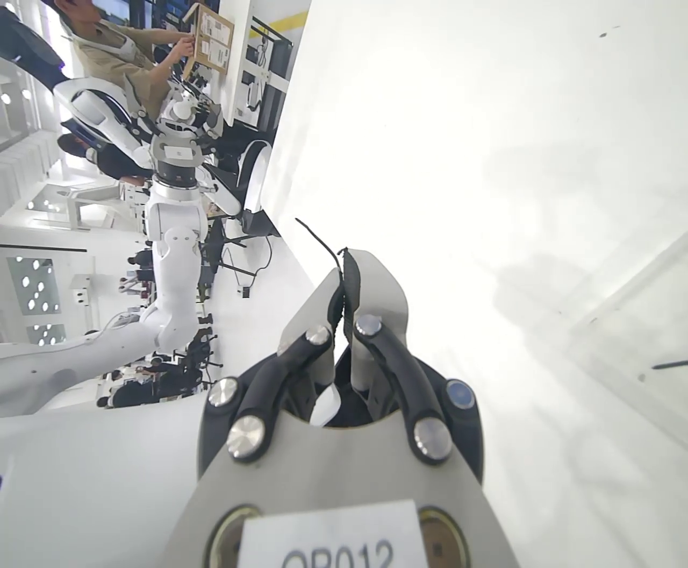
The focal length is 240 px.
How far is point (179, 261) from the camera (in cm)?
49.3
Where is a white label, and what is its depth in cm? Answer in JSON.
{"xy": [380, 535], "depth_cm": 4.5}
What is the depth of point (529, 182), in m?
0.19
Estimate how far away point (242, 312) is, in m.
3.13
